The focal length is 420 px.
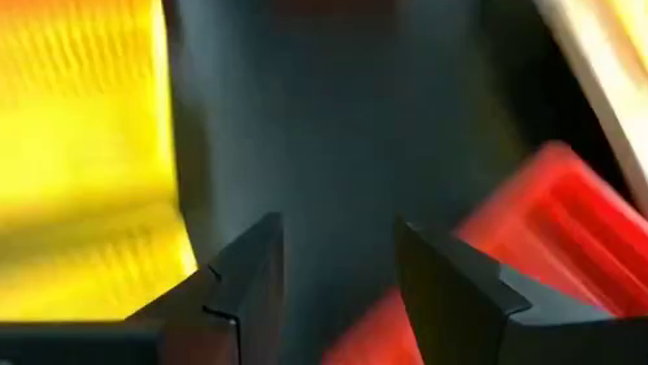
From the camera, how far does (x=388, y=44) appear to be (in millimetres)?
275

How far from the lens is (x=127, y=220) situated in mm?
225

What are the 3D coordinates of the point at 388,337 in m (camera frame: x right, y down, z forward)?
(0.034, 0.080, 0.225)

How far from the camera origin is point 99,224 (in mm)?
223

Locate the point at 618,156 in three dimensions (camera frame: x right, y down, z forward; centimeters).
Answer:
(15.8, -1.4, 23.1)

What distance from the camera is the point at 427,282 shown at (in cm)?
8.8

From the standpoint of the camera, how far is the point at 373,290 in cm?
23.1

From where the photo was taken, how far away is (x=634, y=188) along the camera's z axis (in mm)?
226

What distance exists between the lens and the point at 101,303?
0.690ft

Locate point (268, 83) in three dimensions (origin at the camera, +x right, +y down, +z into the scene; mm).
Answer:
(-35, -61, 260)

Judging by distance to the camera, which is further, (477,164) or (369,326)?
(477,164)

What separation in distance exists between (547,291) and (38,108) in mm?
269

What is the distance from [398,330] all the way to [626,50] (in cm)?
19.7

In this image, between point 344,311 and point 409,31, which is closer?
point 344,311

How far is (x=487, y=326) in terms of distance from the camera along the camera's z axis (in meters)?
0.067

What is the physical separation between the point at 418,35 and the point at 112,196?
0.698 ft

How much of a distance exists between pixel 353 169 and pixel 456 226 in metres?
0.067

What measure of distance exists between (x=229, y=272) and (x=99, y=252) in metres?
0.179

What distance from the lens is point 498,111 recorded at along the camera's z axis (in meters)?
0.268

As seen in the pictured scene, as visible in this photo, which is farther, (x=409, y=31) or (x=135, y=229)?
(x=409, y=31)

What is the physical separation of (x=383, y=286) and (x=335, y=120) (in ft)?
0.329
